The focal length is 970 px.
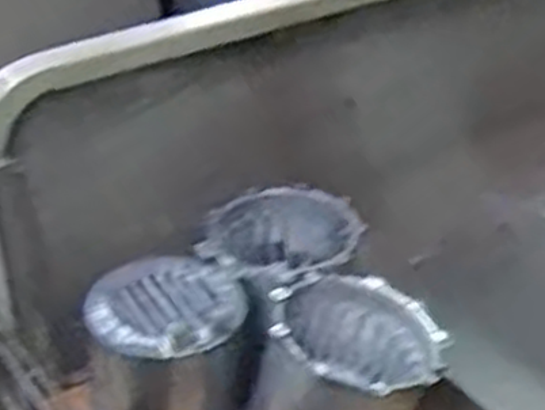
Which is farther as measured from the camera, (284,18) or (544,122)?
(544,122)

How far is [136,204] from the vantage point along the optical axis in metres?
0.644

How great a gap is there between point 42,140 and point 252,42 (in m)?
0.147

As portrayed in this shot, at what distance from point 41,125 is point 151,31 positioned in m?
0.082

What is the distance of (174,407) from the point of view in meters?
0.560

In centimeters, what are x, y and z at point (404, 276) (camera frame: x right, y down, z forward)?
(9.5, 5.1, 69.1)

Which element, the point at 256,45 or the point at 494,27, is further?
the point at 494,27

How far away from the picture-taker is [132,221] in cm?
65.0

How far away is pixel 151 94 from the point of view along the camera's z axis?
0.601 meters

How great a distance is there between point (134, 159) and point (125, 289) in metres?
0.099

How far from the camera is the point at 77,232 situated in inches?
24.59

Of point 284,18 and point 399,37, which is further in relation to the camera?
point 399,37

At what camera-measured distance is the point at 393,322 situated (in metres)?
0.568

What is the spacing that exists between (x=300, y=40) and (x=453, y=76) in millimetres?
176

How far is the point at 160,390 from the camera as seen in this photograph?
553 millimetres

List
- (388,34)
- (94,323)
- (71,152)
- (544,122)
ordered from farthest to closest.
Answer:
1. (544,122)
2. (388,34)
3. (71,152)
4. (94,323)

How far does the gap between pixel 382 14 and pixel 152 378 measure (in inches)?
11.88

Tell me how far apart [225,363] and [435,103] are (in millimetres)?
331

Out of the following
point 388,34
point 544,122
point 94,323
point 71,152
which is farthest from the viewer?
point 544,122

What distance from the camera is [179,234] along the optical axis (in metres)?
0.669

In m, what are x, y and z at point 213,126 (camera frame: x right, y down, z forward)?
(-0.039, -0.051, 0.643)

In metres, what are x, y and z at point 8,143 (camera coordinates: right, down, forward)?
(-0.144, -0.034, 0.545)

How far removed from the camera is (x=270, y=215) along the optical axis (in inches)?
25.22
